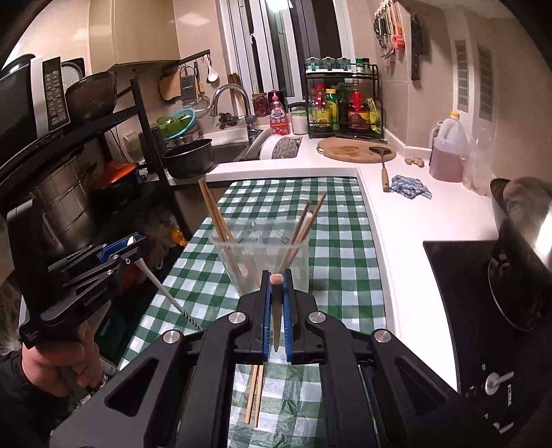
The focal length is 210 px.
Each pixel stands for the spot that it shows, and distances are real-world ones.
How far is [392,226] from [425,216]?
11.8 centimetres

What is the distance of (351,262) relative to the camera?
0.44 m

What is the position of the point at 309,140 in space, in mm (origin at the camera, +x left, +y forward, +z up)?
(-174, 1029, 441)

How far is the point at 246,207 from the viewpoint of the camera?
2.202 feet

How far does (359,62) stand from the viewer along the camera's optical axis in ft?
2.62

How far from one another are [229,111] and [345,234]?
1.11m

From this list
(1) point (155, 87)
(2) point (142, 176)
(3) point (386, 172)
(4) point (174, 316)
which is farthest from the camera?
(1) point (155, 87)

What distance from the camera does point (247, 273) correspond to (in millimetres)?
354

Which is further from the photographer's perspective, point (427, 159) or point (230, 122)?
point (230, 122)

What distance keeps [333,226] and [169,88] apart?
1.41 meters

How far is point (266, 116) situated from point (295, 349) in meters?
1.32

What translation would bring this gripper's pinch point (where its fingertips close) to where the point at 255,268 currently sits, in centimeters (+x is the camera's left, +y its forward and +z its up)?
(3.4, 21.2, -3.4)

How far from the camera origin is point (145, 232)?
884 millimetres

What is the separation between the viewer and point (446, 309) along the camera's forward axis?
242mm

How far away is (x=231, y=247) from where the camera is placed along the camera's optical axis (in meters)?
0.31

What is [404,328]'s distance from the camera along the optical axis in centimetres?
24.4

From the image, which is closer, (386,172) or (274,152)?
(386,172)

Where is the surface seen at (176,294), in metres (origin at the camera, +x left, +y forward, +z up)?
(0.225, 0.423, -0.156)

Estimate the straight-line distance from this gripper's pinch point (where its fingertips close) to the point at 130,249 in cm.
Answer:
15.7

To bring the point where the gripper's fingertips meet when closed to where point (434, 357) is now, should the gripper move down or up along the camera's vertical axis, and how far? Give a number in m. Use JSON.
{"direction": "down", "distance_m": 0.152}

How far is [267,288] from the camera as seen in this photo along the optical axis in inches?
4.11

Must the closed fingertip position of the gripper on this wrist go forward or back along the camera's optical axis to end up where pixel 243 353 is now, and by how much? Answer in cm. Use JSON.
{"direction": "back", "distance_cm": 6.4}

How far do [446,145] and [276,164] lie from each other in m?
0.65

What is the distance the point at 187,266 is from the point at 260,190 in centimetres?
38.1

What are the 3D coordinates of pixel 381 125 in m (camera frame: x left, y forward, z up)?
(-0.548, 0.916, 0.520)

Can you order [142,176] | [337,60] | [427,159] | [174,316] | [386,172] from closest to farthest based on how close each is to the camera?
1. [174,316]
2. [386,172]
3. [427,159]
4. [337,60]
5. [142,176]
